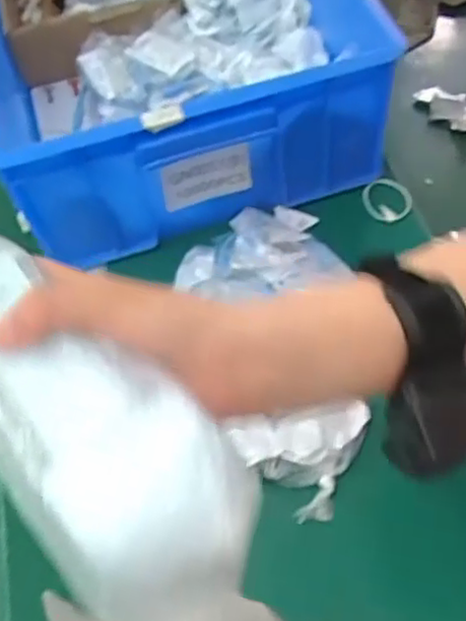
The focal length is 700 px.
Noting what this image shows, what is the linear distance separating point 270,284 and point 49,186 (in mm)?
198

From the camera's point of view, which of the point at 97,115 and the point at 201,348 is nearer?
the point at 201,348

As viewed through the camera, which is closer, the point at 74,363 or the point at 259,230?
the point at 74,363

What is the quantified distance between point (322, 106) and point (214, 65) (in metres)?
0.181

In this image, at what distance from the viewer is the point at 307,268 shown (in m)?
0.593

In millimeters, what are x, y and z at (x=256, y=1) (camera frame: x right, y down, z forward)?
(25, -327, 717)

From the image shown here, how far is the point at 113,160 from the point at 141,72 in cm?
19.2

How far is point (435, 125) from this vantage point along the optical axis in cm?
166.0

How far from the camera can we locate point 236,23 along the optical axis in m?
0.716

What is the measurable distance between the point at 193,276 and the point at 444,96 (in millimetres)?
1309

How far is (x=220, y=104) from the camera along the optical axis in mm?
514

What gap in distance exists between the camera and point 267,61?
68.8 cm

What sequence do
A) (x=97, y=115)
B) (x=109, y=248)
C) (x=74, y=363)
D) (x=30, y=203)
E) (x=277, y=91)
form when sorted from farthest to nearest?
(x=97, y=115) → (x=109, y=248) → (x=30, y=203) → (x=277, y=91) → (x=74, y=363)

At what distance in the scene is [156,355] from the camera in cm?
27.6

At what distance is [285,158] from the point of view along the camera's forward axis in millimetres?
613

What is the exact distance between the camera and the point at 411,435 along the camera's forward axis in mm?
300

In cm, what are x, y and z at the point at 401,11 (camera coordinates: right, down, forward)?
(47.2, -83.5, 189.5)

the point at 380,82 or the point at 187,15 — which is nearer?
the point at 380,82

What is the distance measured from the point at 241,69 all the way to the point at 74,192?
235 mm

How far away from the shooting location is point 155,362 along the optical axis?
0.901 feet

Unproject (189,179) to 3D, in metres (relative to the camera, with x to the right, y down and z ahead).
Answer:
(-0.039, -0.116, 0.610)

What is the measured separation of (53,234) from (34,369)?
0.354 m

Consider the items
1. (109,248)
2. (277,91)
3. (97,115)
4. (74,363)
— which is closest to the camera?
(74,363)
